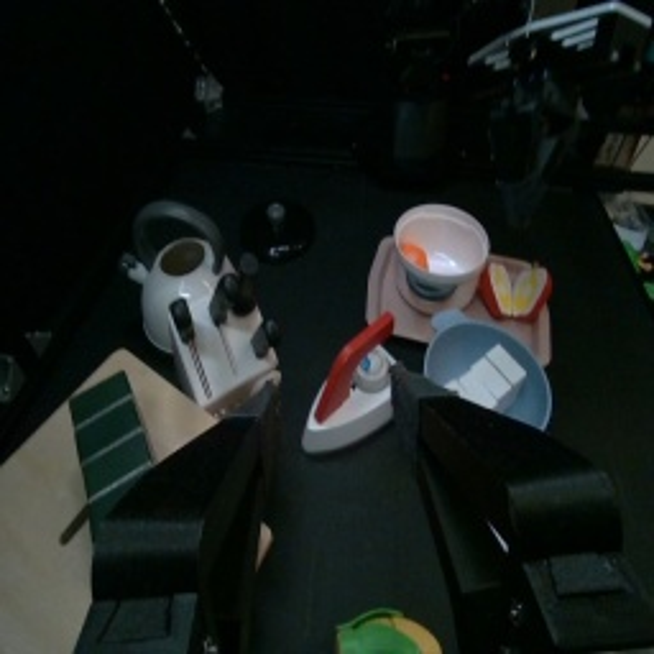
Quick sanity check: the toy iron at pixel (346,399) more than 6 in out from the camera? yes
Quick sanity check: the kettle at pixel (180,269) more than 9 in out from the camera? yes
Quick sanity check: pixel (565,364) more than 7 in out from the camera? yes
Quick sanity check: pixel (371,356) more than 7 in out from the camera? yes
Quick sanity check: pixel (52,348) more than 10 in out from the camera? yes
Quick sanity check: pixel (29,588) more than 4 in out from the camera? yes
